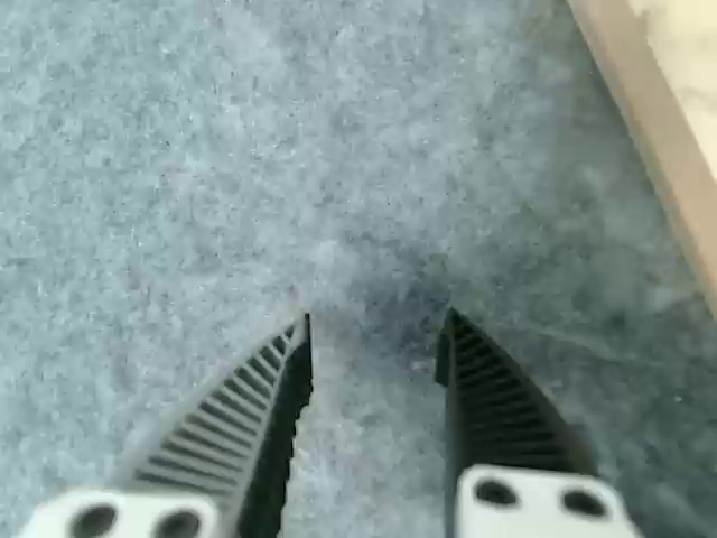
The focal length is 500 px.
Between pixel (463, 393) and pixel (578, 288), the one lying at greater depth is pixel (578, 288).
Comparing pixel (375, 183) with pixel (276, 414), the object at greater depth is pixel (375, 183).
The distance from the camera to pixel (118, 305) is 0.179m.
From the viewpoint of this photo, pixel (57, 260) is 0.190m away.
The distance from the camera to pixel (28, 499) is 0.178m.
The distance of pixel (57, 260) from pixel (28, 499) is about 0.085m.
